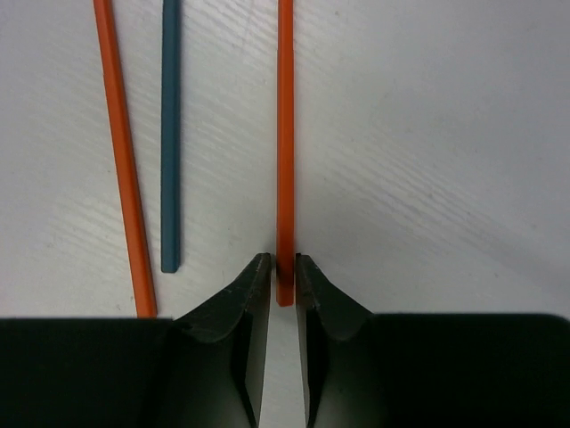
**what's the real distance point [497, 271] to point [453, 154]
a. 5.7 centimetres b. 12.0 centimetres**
a

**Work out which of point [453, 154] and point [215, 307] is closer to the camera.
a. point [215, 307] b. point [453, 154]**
a

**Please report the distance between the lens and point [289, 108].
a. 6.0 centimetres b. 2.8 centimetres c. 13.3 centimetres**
c

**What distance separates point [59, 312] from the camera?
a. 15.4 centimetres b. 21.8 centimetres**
a

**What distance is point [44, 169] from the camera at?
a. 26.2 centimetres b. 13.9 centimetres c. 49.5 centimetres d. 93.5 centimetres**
b

